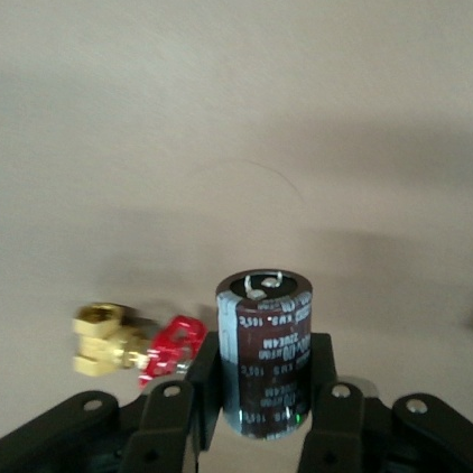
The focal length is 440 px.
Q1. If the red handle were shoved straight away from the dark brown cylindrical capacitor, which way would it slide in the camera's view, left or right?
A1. left

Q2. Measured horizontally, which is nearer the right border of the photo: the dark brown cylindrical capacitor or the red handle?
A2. the dark brown cylindrical capacitor

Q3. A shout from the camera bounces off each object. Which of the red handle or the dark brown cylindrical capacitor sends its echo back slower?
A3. the red handle

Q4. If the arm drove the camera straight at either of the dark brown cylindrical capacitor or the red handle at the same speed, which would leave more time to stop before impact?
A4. the red handle

